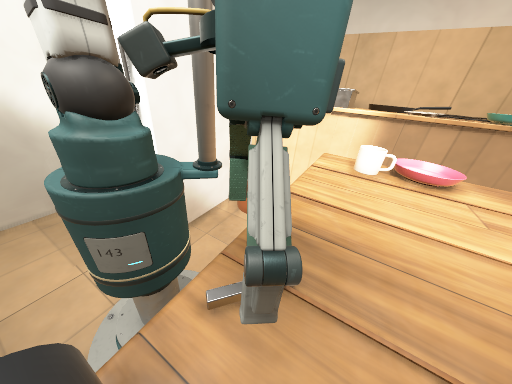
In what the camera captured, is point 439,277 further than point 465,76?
No

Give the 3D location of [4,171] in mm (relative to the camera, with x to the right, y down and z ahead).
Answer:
(-1695, -138, 1226)

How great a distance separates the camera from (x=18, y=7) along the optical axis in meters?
1.088

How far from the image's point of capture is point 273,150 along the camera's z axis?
0.348ft

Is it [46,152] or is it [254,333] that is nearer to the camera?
[254,333]

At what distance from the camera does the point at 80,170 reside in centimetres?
35.9

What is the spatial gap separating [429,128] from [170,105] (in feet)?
5.549

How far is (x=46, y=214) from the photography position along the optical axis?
4.820 ft

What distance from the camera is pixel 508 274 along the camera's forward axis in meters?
0.296

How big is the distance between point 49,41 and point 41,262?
1433 mm

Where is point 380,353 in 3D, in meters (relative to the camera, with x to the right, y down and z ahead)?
(0.129, 0.167, 0.188)

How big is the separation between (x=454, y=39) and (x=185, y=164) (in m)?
2.312

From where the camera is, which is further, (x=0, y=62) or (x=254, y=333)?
(x=0, y=62)

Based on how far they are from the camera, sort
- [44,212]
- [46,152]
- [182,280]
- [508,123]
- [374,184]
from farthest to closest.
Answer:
[44,212] > [46,152] > [508,123] > [182,280] > [374,184]

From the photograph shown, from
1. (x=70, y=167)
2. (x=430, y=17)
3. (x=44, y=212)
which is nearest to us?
(x=70, y=167)

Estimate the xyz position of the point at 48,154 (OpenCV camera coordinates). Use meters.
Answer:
(-1.571, -0.284, 1.377)

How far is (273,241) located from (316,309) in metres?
0.186

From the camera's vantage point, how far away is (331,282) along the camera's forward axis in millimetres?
256

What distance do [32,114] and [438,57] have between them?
10.324 feet

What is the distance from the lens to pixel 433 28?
1.568 metres

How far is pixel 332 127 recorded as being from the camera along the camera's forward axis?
1532mm

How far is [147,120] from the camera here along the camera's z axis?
3.271ft

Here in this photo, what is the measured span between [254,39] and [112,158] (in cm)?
40.2
